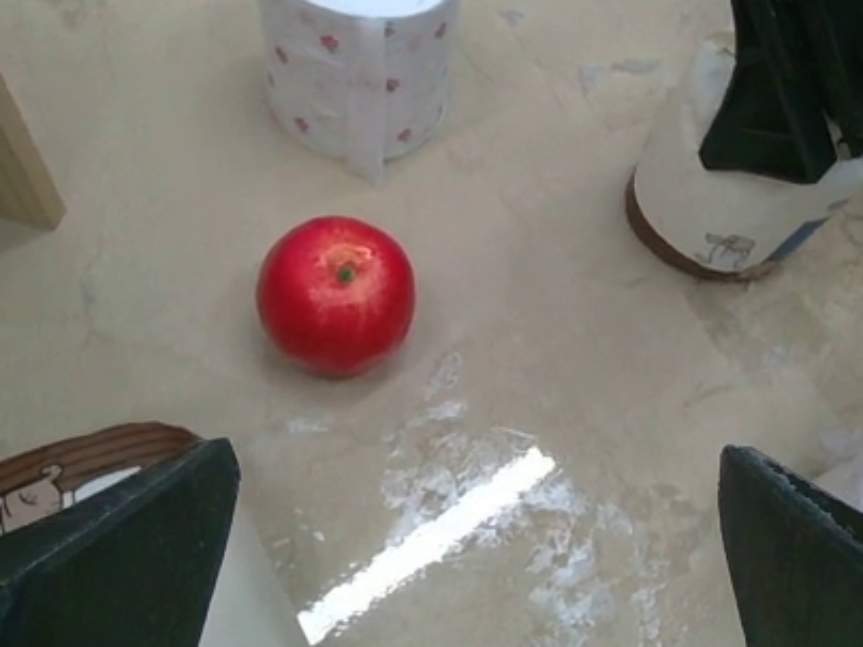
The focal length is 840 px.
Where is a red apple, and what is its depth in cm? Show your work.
Pixel: (338, 282)
Opposite edges: (281, 239), (393, 350)
Span in pixels = sqrt((393 - 281)^2 + (350 - 239)^2) = 158 px
Physical span ≈ 7.4 cm
Distance from the camera = focal length * physical span / span in pixels = 840 * 7.4 / 158 = 39.3 cm
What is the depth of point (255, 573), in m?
0.312
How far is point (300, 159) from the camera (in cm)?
49.3
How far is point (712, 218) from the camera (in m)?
0.461
